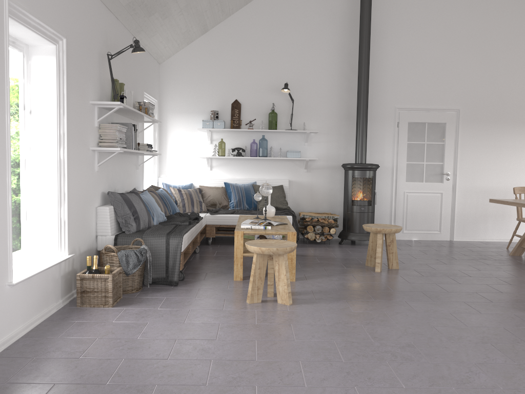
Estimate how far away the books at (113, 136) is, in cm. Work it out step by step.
Opposite edges: (99, 136), (125, 136)
Real size ≈ 25.2 cm
Size in the image = 125 - 99 = 26 px
Focal length ≈ 450 px
Depth = focal length * real size / size in the image = 450 * 25.2 / 26 = 436.2 cm
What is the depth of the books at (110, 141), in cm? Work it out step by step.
Opposite edges: (98, 140), (125, 142)
Real size ≈ 26.5 cm
Size in the image = sqrt((125 - 98)^2 + (142 - 140)^2) = 27 px
Depth = focal length * real size / size in the image = 450 * 26.5 / 27 = 441.7 cm
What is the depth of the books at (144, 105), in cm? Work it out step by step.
Opposite edges: (135, 107), (154, 105)
Real size ≈ 23.2 cm
Size in the image = sqrt((154 - 135)^2 + (107 - 105)^2) = 19 px
Depth = focal length * real size / size in the image = 450 * 23.2 / 19 = 549.5 cm
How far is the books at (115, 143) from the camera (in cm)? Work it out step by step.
Opposite edges: (98, 142), (126, 143)
Real size ≈ 26.6 cm
Size in the image = sqrt((126 - 98)^2 + (143 - 142)^2) = 28 px
Depth = focal length * real size / size in the image = 450 * 26.6 / 28 = 427.5 cm
